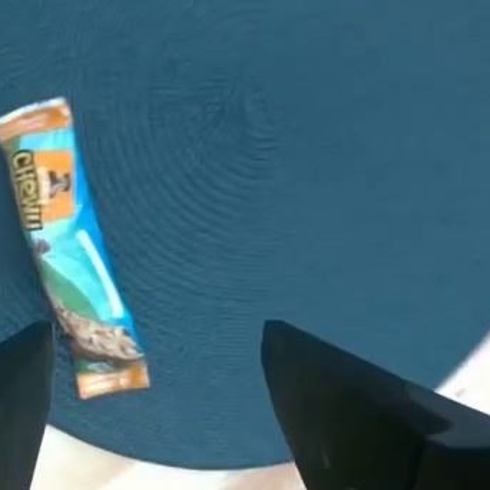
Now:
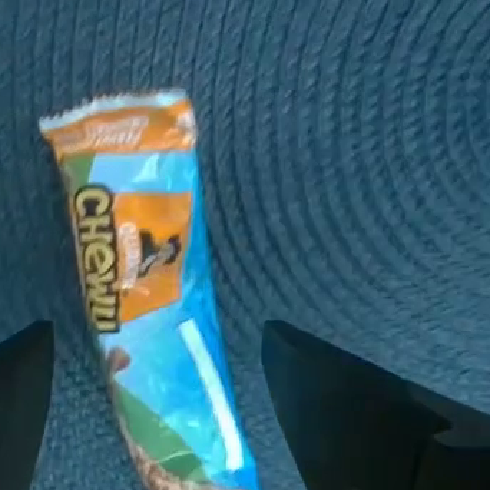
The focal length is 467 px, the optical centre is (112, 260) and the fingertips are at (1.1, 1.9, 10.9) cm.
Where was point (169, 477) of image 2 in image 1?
[79, 319]
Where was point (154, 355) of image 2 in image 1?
[65, 245]
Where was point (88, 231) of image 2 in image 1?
[21, 175]
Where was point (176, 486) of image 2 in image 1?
[83, 323]
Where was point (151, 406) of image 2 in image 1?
[66, 276]
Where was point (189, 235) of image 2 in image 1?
[76, 174]
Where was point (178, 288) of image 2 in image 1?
[73, 208]
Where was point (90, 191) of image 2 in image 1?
[21, 153]
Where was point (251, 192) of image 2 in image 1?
[110, 158]
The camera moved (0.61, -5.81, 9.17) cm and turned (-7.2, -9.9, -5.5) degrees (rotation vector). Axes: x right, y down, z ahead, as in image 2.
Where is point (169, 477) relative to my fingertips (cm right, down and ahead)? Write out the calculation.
Same point in image 1: (79, 319)
Lens distortion: small
Corrected for the turn = (79, 319) rotated by (7.2, 9.9, 5.5) degrees = (157, 260)
Parallax in y = 260 - 477 = -217 px
Pixels from centre = 260 - 260 = 0 px
Depth = (focal length × move down - pixels from centre × move ahead) / parallax = (467 × (-5.81) - 0 × 9.17) / (-217) = (-2713.27 - 0) / (-217) = -2713.27 / (-217) = 12.5 cm
Right of the camera = (x - centre x) × depth / focal length = (169 - 112) × 12.5 / 467 = 1.5 cm
Down from the camera = (y - centre y) × depth / focal length = (477 - 260) × 12.5 / 467 = 5.8 cm
From the fingertips = (right, down, depth) - fingertips = (1.5, 5.8, 12.5) - (1.1, 1.9, 10.9) = (0.4, 3.9, 1.6) cm
Is that point where the fingertips would close? no
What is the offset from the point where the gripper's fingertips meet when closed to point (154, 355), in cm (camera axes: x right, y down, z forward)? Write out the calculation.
Same point in image 1: (65, 245)
Lens distortion: small
Corrected for the turn = (65, 245) rotated by (7.2, 9.9, 5.5) degrees = (150, 185)
Parallax in y = 185 - 355 = -170 px
Pixels from centre = 185 - 260 = -75 px
Depth = (focal length × move down - pixels from centre × move ahead) / parallax = (467 × (-5.81) - (-75) × 9.17) / (-170) = (-2713.27 - (-687.75)) / (-170) = -2025.52 / (-170) = 11.9 cm
Right of the camera = (x - centre x) × depth / focal length = (154 - 112) × 11.9 / 467 = 1.1 cm
Down from the camera = (y - centre y) × depth / focal length = (355 - 260) × 11.9 / 467 = 2.4 cm
From the fingertips = (right, down, depth) - fingertips = (1.1, 2.4, 11.9) - (1.1, 1.9, 10.9) = (0.0, 0.5, 1.0) cm
Is that point where the fingertips would close? maybe
